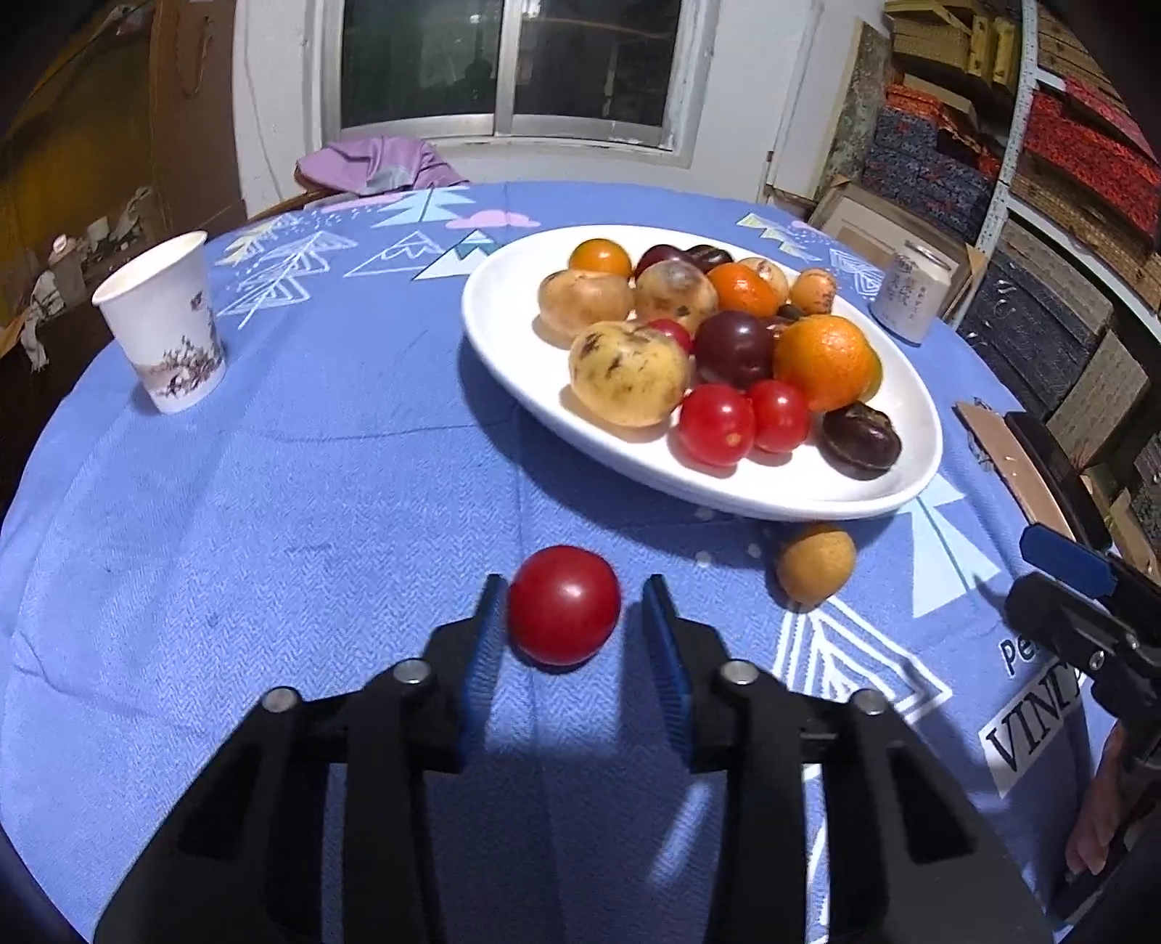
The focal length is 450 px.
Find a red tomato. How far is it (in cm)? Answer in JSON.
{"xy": [564, 607], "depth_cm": 10.8}
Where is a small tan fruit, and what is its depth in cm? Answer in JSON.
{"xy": [815, 563], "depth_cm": 12.8}
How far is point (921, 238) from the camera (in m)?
0.852
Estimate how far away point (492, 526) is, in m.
0.151
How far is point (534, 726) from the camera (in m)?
0.109
